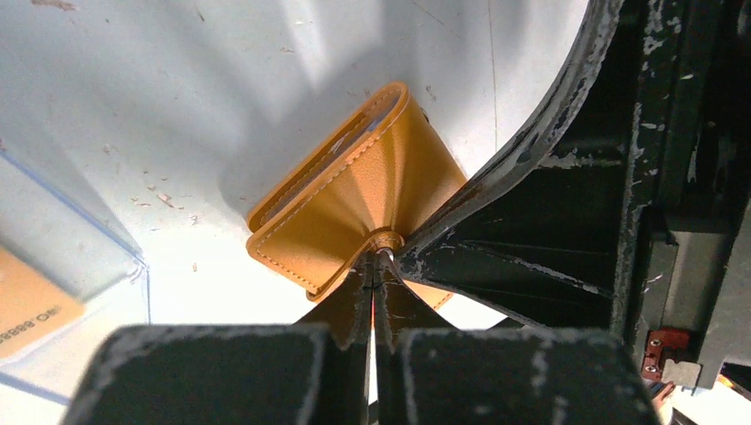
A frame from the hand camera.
Q: What's the end-to-end length of the orange-tan stitched-leather folding card holder? [m] Reply in plain English.
A: Physically, the orange-tan stitched-leather folding card holder is about 0.076 meters in length.
Q: The orange-tan stitched-leather folding card holder — how wide is it in reality? [m] Reply in plain English.
A: In reality, the orange-tan stitched-leather folding card holder is 0.049 meters wide.
Q: Please report the distance between the lens and the orange-tan stitched-leather folding card holder. [m] Reply in plain English.
A: The distance from the camera to the orange-tan stitched-leather folding card holder is 0.135 meters.
